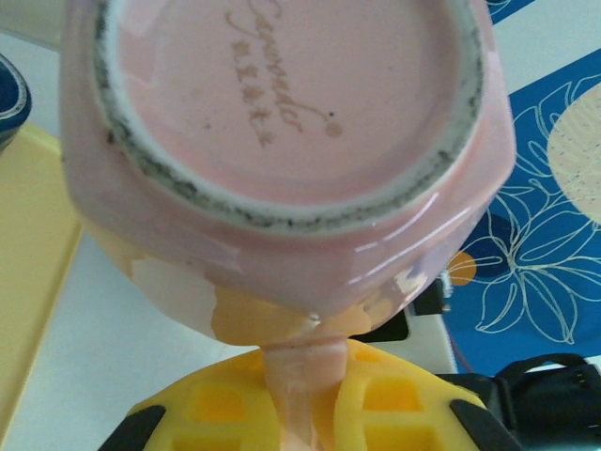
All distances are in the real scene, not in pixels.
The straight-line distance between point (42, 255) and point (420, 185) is 0.383 m.
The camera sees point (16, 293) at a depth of 0.308 m.
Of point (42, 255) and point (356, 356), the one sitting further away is point (42, 255).
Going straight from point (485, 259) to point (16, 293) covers 0.624 m.
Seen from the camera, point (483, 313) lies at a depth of 0.617 m.
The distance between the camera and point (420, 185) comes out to 0.053 m.
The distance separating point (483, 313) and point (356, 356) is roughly 0.623 m.
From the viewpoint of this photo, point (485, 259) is 0.610 m away.
